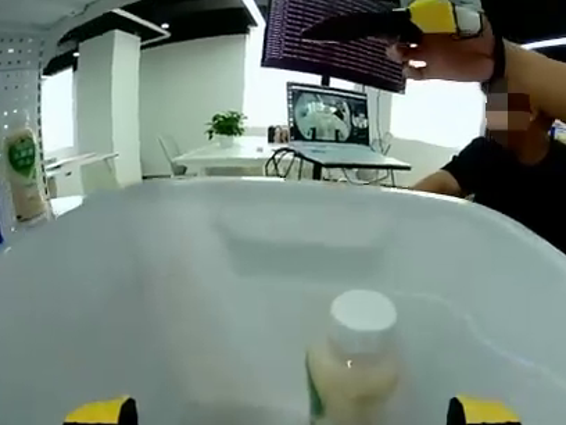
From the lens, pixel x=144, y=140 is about 4.540 m away.
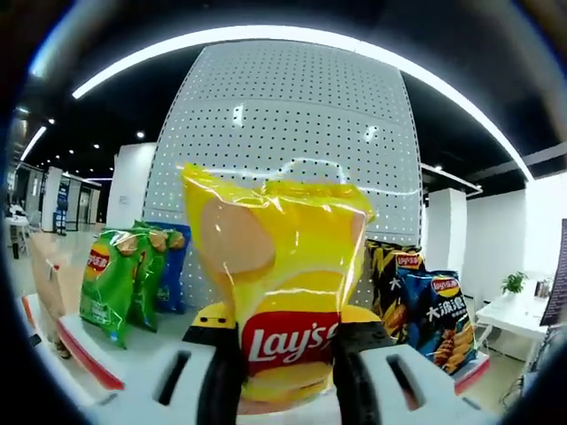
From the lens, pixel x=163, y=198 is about 0.363 m away.
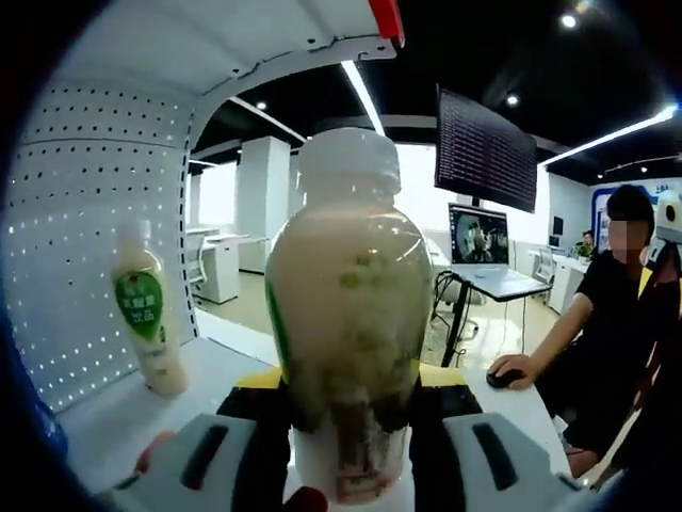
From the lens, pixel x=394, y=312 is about 0.060 m away.
